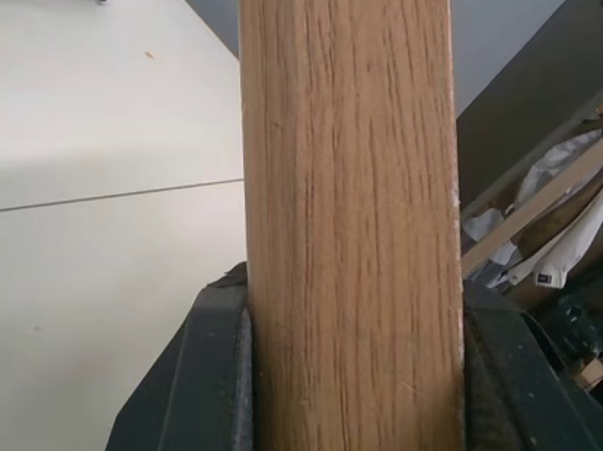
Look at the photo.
Checking: how far is the point at (217,381) from my camera right now? Measure in mm. Format: JSON -> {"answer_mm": 68}
The point at (287,99) is how far from the camera? Measure in mm. Format: JSON -> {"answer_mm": 77}
Estimate depth: the point at (232,361). Measure in mm. Format: JSON -> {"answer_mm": 72}
